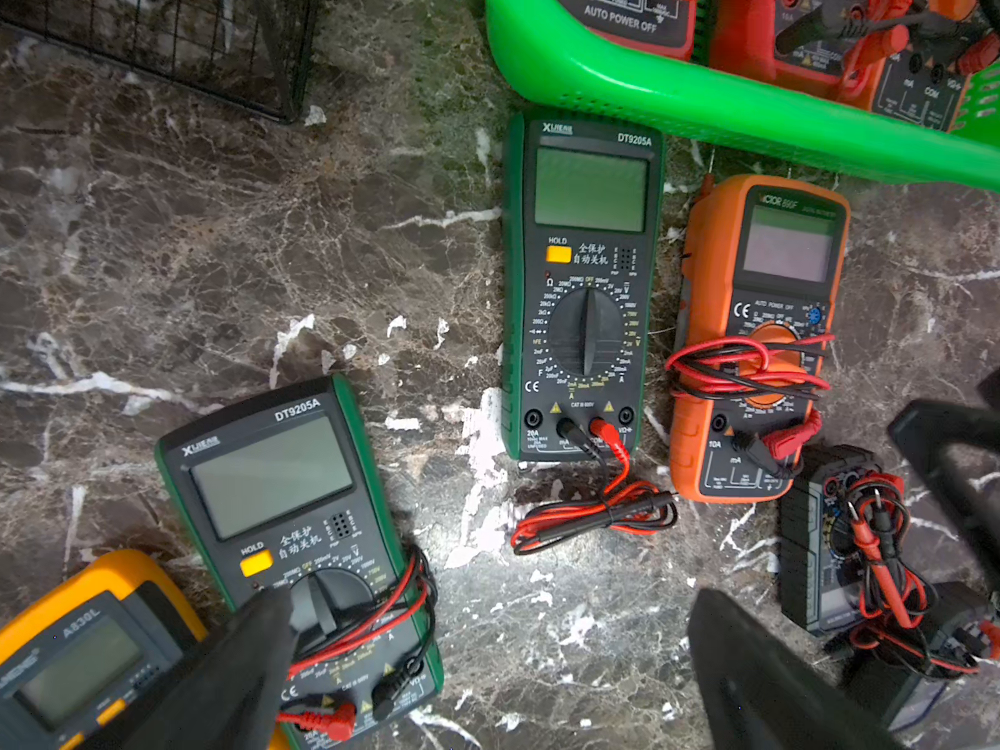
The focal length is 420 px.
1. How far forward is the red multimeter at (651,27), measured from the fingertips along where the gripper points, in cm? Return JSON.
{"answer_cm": 17.6}
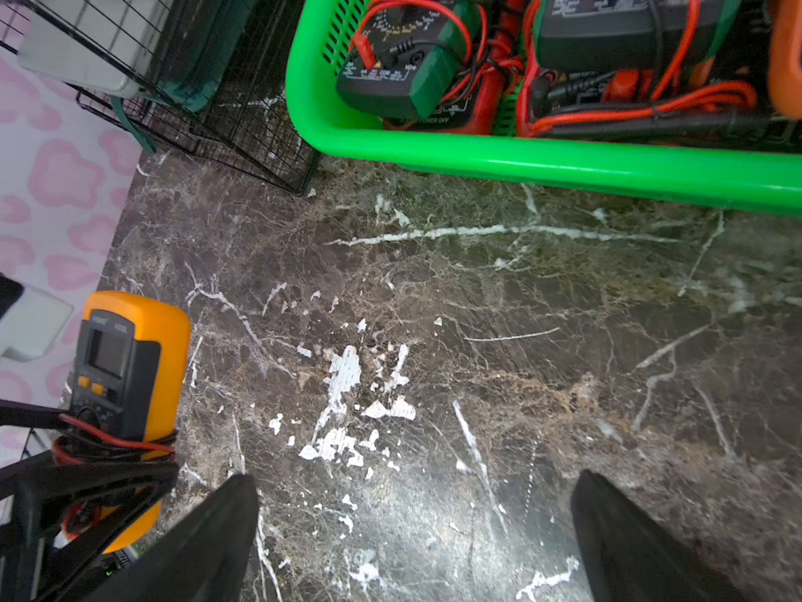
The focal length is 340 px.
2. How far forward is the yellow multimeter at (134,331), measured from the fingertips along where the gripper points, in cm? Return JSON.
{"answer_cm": 10.0}
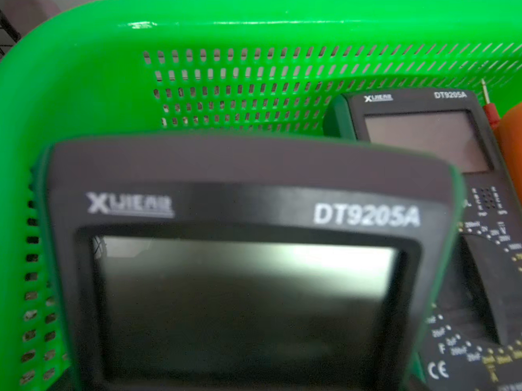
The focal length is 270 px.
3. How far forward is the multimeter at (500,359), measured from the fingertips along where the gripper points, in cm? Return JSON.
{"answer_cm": 0.8}
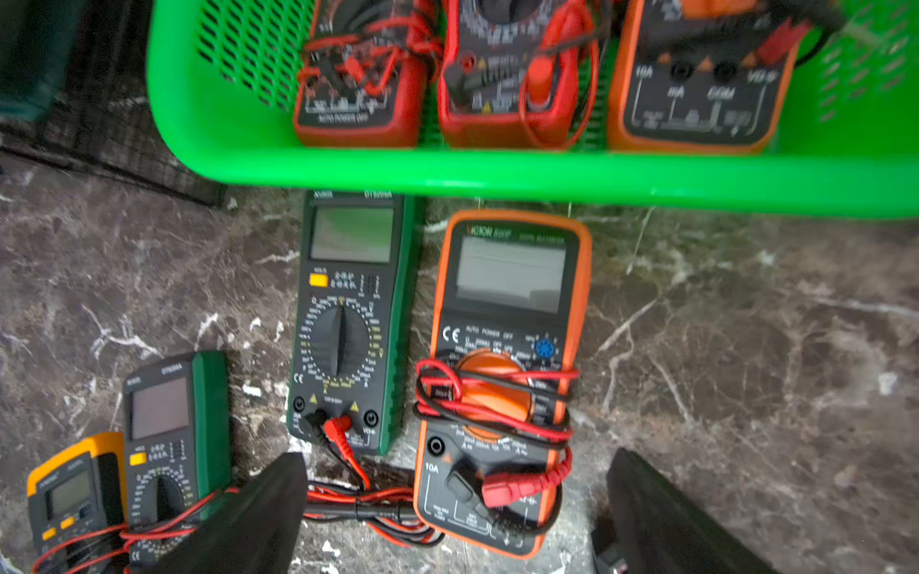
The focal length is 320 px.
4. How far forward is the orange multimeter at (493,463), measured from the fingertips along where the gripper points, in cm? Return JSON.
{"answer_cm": 5.1}
